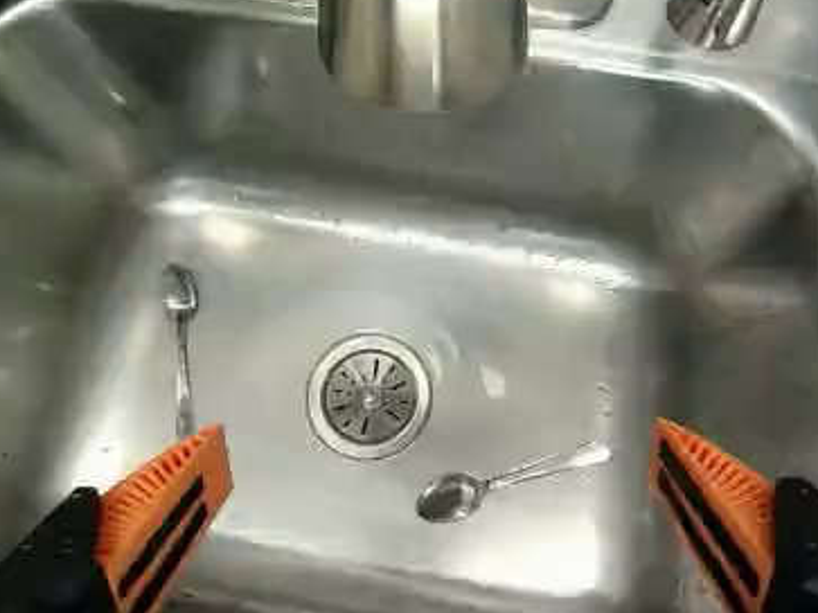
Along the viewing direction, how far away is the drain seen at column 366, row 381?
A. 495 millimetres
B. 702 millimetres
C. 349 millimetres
A
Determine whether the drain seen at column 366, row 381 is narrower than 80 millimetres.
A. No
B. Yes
A
